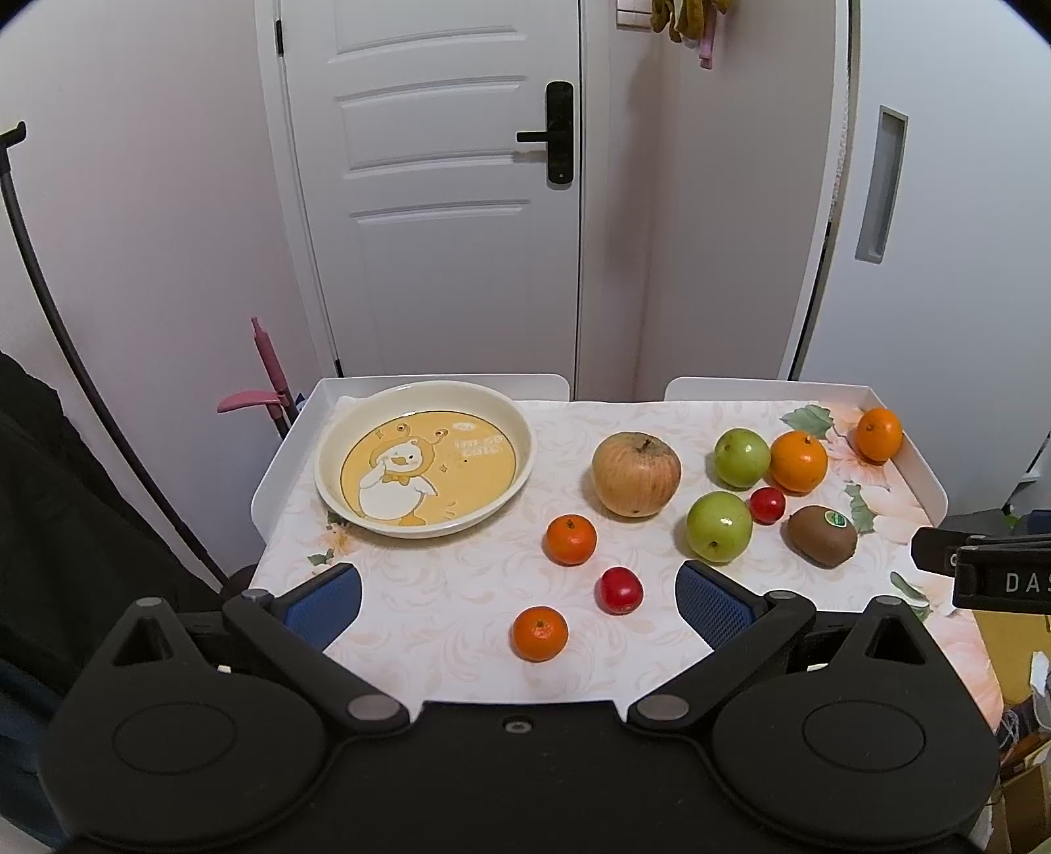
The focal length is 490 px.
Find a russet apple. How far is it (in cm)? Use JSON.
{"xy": [636, 473], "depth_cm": 36.3}
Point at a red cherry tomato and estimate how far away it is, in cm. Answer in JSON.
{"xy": [619, 590], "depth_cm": 32.6}
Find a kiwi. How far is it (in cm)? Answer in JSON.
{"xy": [822, 535], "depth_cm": 33.8}
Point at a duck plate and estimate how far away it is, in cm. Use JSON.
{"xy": [424, 457], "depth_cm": 45.5}
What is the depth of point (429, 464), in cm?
44.7
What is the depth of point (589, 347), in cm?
144.1
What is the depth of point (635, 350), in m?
1.446
